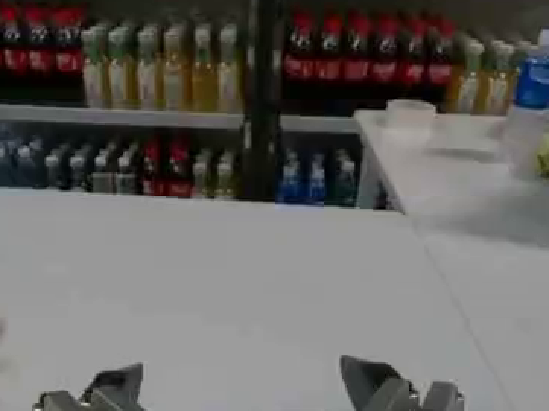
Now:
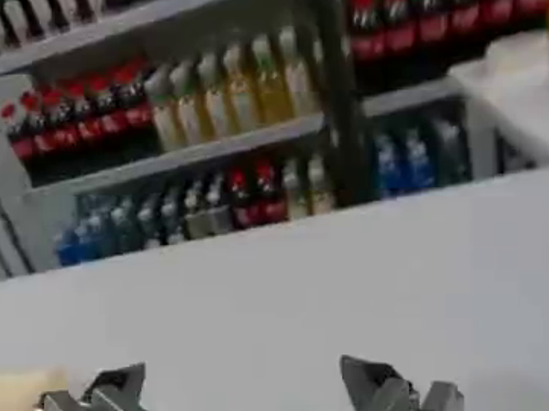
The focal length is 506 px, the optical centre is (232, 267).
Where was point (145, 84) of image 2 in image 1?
[82, 33]
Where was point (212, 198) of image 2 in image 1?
[122, 163]
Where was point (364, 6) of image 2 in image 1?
[302, 30]
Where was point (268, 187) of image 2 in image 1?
[178, 169]
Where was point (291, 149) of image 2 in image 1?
[207, 140]
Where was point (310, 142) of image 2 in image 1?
[226, 138]
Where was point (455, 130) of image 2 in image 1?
[352, 165]
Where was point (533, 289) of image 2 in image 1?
[339, 298]
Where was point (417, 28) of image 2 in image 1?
[342, 65]
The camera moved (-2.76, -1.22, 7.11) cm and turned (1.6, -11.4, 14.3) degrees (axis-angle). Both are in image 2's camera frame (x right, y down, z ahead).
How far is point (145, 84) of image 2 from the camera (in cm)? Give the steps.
Same point in image 1: (82, 33)
Lens distortion: small
Without the rotation = (82, 33) rotated by (-1.6, 11.4, -14.3) degrees = (139, 90)
Parallax in x = 139 - 145 = -6 px, too small to triangulate
Depth ≈ 130.5 cm
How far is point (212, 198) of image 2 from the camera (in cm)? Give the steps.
Same point in image 1: (122, 163)
Lens distortion: small
Without the rotation = (122, 163) rotated by (-1.6, 11.4, -14.3) degrees = (204, 197)
Parallax in x = 204 - 212 = -8 px, too small to triangulate
Depth ≈ 140.5 cm
